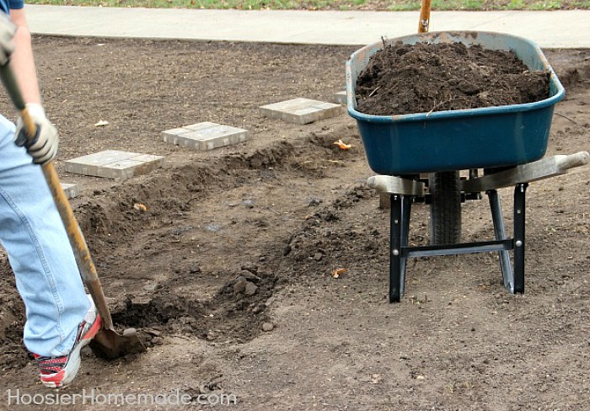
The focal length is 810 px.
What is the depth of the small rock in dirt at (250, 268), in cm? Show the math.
Edge pixels: (240, 266), (257, 270)
Actual size ≈ 9.5 cm
Size in the image = √((257 − 240)² + (270 − 266)²) = 17 px
Distance = focal length × actual size ÷ size in the image = 810 × 9.5 ÷ 17 = 452.6 cm
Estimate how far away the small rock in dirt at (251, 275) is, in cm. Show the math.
Edge pixels: (241, 271), (258, 281)
Actual size ≈ 10.3 cm
Size in the image = √((258 − 241)² + (281 − 271)²) = 20 px
Distance = focal length × actual size ÷ size in the image = 810 × 10.3 ÷ 20 = 417.1 cm
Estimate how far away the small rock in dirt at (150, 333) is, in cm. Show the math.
Edge pixels: (142, 330), (161, 335)
Actual size ≈ 9.3 cm
Size in the image = √((161 − 142)² + (335 − 330)²) = 20 px
Distance = focal length × actual size ÷ size in the image = 810 × 9.3 ÷ 20 = 376.7 cm
